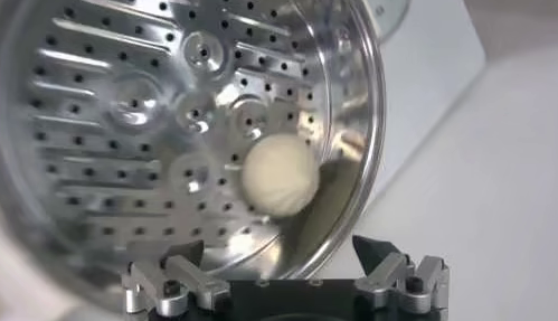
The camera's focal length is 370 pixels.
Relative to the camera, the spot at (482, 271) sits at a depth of 44.1 centimeters.
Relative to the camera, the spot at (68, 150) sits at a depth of 27.0 centimeters.
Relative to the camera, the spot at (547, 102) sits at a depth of 59.1 centimeters.
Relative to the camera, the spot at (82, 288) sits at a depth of 23.1 centimeters.
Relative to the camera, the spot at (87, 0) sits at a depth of 26.9 centimeters.
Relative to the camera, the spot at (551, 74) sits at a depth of 63.5 centimeters.
